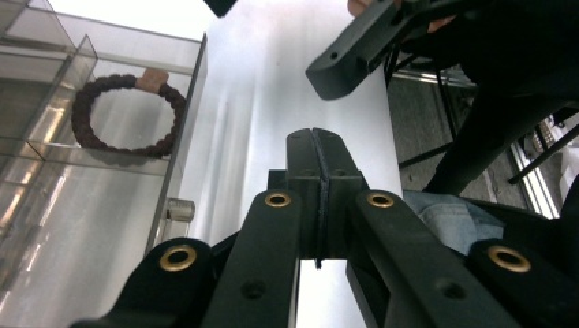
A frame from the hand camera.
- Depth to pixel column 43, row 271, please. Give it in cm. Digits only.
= 15.3
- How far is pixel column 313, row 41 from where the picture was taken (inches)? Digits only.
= 10.7
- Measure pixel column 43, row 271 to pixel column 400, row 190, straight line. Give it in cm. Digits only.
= 21.5
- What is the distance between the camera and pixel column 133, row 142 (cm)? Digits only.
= 19.7
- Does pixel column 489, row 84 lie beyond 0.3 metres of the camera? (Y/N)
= N
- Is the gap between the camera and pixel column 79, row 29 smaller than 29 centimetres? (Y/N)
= Y
